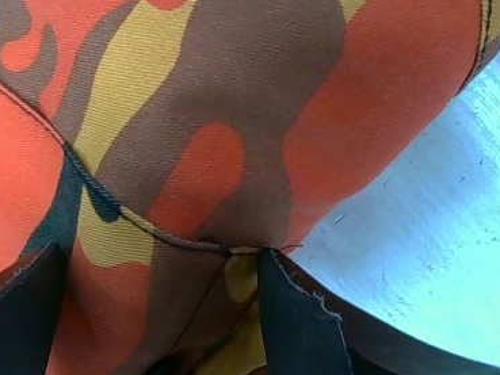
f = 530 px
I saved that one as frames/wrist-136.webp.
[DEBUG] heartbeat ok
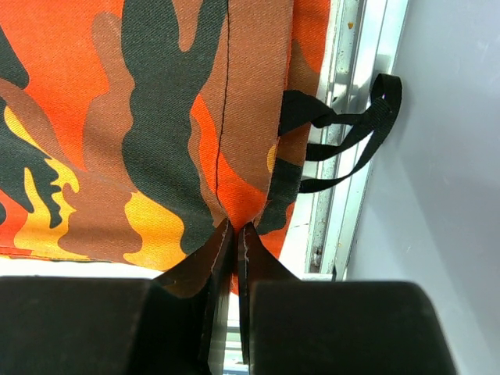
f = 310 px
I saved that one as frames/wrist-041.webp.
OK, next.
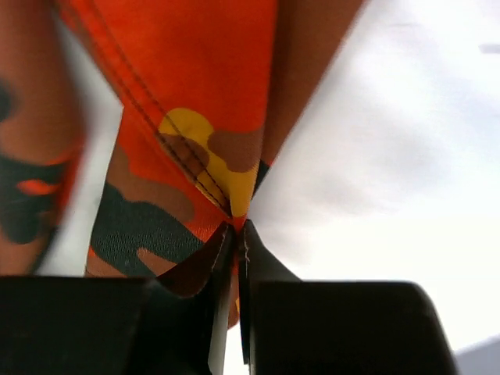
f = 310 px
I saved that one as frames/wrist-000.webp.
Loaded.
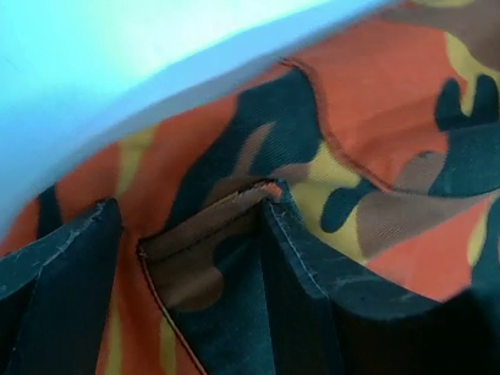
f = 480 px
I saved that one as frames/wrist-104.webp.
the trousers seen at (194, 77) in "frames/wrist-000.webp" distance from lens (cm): 11
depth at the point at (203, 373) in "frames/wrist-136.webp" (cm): 17
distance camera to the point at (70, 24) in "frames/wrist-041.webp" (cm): 13
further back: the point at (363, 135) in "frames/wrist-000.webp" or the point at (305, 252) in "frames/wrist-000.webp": point at (305, 252) in "frames/wrist-000.webp"
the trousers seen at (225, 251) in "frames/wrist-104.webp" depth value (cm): 15
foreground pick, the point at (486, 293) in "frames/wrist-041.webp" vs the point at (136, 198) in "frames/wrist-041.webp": point at (486, 293) in "frames/wrist-041.webp"
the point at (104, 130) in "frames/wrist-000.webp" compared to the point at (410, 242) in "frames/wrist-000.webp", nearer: point at (104, 130) in "frames/wrist-000.webp"
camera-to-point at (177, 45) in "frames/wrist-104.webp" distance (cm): 14
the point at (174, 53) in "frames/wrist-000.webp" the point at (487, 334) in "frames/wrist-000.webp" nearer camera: point at (174, 53) in "frames/wrist-000.webp"
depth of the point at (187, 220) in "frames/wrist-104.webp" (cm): 14
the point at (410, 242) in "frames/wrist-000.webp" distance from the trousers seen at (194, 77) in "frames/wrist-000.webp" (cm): 13
